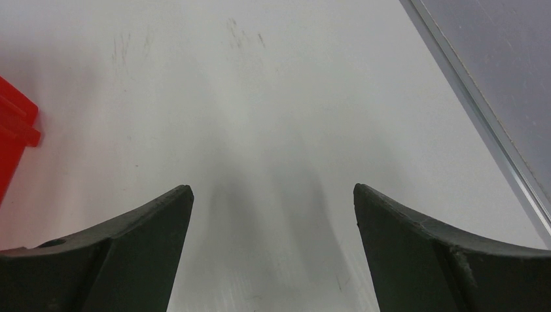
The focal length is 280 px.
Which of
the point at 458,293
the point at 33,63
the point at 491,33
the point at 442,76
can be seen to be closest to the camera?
the point at 458,293

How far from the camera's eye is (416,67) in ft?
0.829

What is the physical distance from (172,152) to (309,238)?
0.109 m

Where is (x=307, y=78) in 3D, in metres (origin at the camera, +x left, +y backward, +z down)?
(-0.027, -0.232, -0.063)

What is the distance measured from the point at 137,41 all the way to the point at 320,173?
177 mm

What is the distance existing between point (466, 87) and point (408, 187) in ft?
0.495

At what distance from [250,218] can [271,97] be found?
9.4 centimetres

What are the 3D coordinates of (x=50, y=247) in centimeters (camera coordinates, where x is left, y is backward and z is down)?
(5.5, -6.8, 2.2)

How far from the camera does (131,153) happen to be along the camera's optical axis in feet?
0.623

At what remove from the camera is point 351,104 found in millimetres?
228

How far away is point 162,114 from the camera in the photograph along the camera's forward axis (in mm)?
203

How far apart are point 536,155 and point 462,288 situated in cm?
28.8

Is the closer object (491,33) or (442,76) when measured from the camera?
(442,76)

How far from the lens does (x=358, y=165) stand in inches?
8.23

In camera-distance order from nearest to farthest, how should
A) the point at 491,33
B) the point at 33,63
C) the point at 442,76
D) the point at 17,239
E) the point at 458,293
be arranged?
the point at 458,293 → the point at 17,239 → the point at 33,63 → the point at 442,76 → the point at 491,33

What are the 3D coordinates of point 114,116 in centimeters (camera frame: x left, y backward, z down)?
(11.3, -19.8, -2.8)

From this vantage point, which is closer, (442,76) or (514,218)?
(514,218)

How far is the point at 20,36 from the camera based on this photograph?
8.32 inches

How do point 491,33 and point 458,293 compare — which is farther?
point 491,33

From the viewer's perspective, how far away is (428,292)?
78 millimetres

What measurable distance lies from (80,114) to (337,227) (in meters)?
0.194

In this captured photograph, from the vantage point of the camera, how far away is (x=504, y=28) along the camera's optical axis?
270 millimetres

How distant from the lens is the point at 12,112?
0.167m
